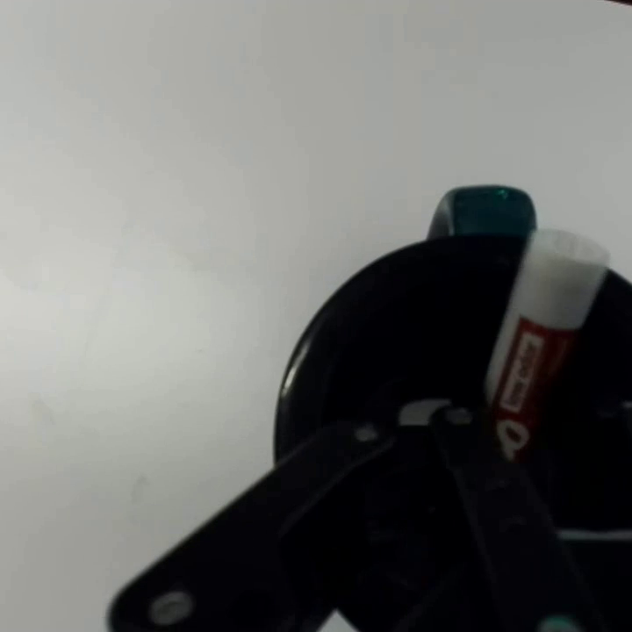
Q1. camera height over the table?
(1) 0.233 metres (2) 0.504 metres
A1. 1

